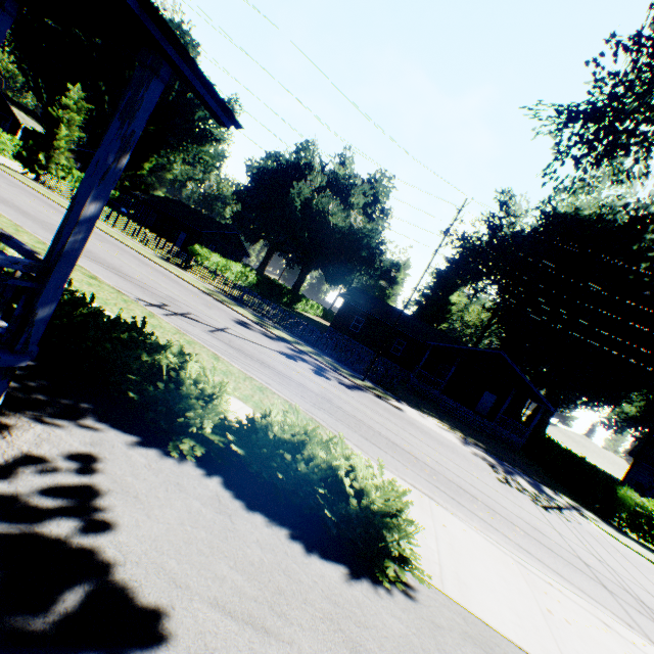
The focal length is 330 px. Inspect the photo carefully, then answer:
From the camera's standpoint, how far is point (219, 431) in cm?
562

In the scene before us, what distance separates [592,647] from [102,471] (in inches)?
341

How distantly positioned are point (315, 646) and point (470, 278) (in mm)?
53353

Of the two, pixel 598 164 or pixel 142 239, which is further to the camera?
pixel 142 239

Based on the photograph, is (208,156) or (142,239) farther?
(208,156)

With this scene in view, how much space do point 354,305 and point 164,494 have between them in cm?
3098

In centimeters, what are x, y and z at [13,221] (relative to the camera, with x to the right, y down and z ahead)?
(-1189, -402, 1241)

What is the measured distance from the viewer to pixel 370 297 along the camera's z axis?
38906 mm

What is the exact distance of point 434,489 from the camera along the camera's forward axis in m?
9.14

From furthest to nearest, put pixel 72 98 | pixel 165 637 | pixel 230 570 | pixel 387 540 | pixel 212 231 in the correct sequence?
1. pixel 212 231
2. pixel 72 98
3. pixel 387 540
4. pixel 230 570
5. pixel 165 637

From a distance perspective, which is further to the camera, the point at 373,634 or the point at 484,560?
the point at 484,560

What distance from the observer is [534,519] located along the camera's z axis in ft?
38.0

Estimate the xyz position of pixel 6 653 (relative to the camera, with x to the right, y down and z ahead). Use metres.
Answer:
(-2.18, 2.22, 2.22)

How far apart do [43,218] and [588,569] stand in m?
26.0

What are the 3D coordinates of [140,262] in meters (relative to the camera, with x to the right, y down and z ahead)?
(-10.79, -3.75, 18.92)

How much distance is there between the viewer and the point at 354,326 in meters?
45.6

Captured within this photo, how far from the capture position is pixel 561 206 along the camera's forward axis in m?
42.8

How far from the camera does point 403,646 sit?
3902 millimetres

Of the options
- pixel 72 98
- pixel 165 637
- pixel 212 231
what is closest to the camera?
pixel 165 637

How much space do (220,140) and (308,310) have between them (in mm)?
34742

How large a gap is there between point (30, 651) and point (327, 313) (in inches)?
2530

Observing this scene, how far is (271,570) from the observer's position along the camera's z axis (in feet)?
12.9

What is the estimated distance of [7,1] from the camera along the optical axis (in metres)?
3.87
